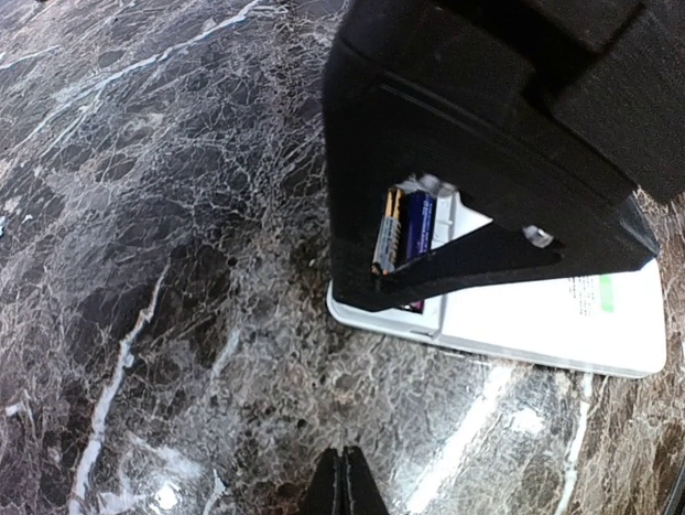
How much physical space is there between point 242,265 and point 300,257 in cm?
2.0

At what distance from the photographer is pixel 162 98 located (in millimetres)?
153

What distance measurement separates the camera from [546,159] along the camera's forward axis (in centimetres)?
3.9

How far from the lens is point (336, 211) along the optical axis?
2.50 inches

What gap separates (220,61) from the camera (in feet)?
0.543

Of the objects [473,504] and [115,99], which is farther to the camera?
[115,99]

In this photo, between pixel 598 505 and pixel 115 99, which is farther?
pixel 115 99

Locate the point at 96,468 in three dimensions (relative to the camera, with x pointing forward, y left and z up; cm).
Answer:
(9.6, 8.4, -7.2)

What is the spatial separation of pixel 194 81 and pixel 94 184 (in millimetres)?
68

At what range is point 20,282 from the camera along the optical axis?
0.115 metres

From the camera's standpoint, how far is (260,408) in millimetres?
111

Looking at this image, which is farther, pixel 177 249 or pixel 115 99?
pixel 115 99

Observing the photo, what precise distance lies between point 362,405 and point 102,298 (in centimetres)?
9.9

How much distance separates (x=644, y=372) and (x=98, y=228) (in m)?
0.228

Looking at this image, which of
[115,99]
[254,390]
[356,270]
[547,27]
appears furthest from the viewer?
[115,99]

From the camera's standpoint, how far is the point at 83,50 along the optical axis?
0.166m

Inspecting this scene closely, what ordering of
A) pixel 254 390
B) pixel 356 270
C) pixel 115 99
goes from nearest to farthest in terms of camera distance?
pixel 356 270 < pixel 254 390 < pixel 115 99

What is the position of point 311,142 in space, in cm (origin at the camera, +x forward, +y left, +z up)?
(15.0, 1.3, 4.7)

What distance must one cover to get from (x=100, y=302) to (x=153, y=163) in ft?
0.199

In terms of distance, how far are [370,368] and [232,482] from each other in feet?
0.192

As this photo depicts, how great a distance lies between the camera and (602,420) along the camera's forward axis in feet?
0.389

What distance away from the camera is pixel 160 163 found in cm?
14.0

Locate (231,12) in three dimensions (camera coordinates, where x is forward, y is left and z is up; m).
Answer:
(0.183, 0.064, 0.144)
